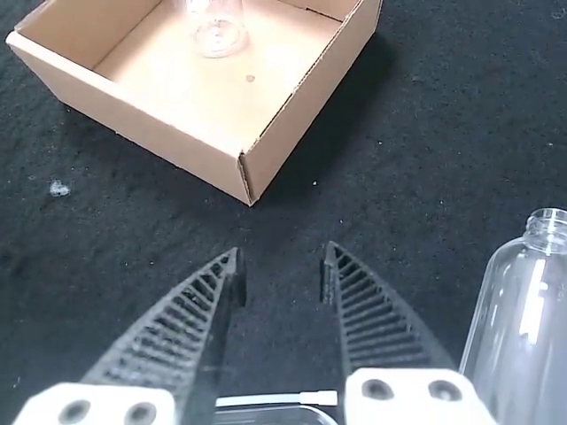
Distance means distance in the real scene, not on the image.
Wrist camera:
Work out how far the spot at (168,199) is from the spot at (407,70).
17.2 cm

What distance separates the spot at (306,205) from the camera?
22.6 cm

closer to camera: the spot at (136,23) or the spot at (168,199)?
the spot at (168,199)

